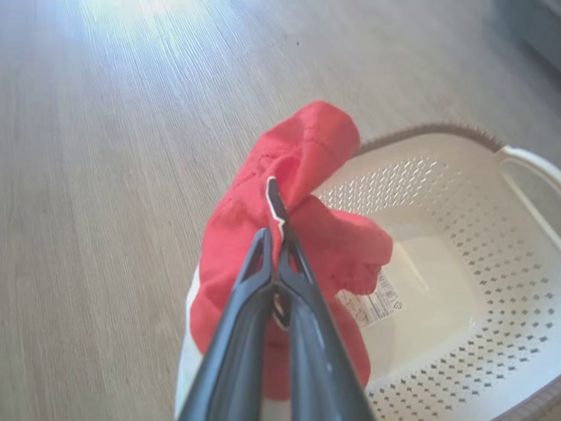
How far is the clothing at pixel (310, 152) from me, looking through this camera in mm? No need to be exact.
107 millimetres.
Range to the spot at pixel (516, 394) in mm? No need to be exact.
197 millimetres.
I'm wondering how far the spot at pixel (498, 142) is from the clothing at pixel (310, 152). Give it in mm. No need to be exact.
220 millimetres.
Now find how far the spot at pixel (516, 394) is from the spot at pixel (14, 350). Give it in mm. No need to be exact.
626 millimetres.
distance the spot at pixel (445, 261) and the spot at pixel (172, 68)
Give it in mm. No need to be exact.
596 millimetres.
